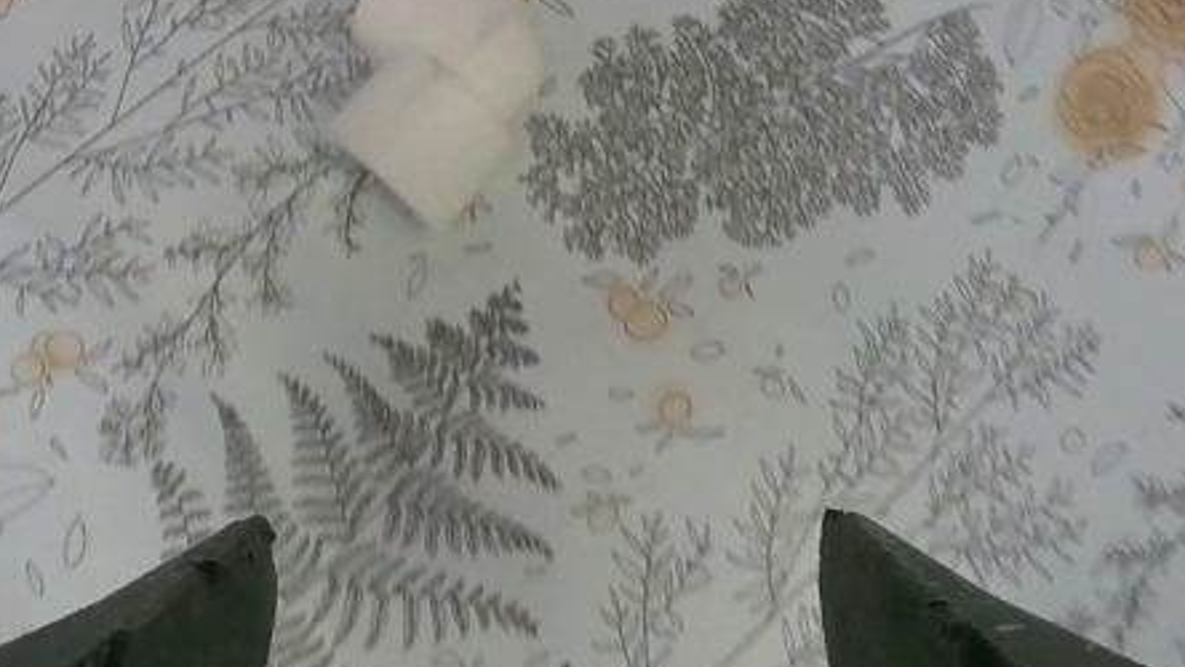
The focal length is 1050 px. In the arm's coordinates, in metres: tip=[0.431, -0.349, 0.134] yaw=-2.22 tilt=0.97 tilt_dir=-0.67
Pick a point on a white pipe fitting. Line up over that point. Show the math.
White pipe fitting: pixel (428, 126)
Where the gripper would land: (534, 537)
Offset right in the image ≈ -0.025 m
Offset up in the image ≈ 0.094 m
Image right, in the arm's axes = (cos(yaw), sin(yaw)) = (cos(-2.22), sin(-2.22)) = (-0.605, -0.797)
Image up, in the arm's axes = (-sin(yaw), cos(yaw)) = (0.797, -0.605)
Move = offset right × image right + offset up × image up = -0.025 × (-0.605, -0.797) + 0.094 × (0.797, -0.605) = (0.090, -0.037) m
Goal = tip + move = (0.431, -0.349) + (0.090, -0.037) = (0.521, -0.386) m
Distance to move = √(0.090² + (-0.037)²) = 0.097 m
Already lined up (within 0.02 m)? 0.097 ≥ 0.02, so no
